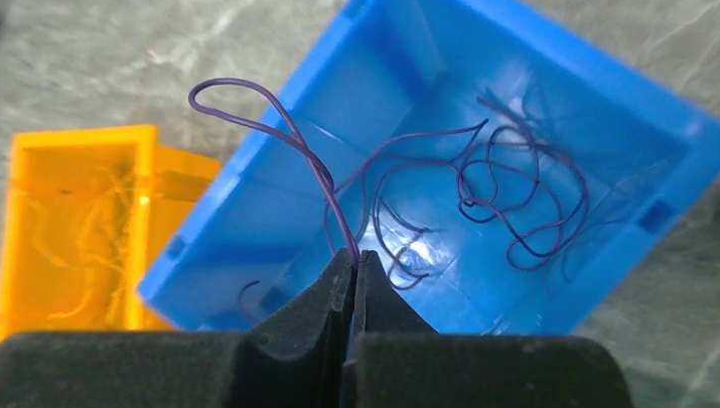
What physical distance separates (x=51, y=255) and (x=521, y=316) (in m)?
0.315

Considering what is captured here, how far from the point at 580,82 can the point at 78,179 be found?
1.112 ft

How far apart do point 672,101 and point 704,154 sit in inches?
0.80

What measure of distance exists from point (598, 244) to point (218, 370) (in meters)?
0.165

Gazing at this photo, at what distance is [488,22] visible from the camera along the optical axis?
0.555 feet

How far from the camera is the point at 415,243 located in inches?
10.89

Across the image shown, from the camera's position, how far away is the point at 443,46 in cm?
23.6

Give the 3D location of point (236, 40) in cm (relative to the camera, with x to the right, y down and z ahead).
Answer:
(-9.6, -12.7, 34.2)

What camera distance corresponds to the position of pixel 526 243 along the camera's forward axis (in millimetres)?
253

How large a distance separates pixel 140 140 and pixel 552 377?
27.7cm

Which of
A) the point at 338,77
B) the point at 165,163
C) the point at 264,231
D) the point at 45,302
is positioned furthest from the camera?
the point at 45,302

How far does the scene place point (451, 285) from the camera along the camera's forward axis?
26.7cm

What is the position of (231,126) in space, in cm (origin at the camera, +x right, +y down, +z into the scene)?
(-9.8, -5.9, 33.6)

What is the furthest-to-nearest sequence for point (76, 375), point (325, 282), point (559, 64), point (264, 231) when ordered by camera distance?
point (264, 231)
point (559, 64)
point (325, 282)
point (76, 375)

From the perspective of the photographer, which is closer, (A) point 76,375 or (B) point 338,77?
(A) point 76,375

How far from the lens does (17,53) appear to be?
0.426 meters

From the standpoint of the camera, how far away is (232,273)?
0.816ft

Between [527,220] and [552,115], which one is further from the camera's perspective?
[527,220]

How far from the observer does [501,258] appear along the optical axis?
0.258 metres

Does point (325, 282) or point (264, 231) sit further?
point (264, 231)

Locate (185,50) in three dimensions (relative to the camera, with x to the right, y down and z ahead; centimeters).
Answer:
(-14.1, -12.4, 35.8)

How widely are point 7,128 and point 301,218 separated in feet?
1.132

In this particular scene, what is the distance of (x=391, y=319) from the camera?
0.277ft
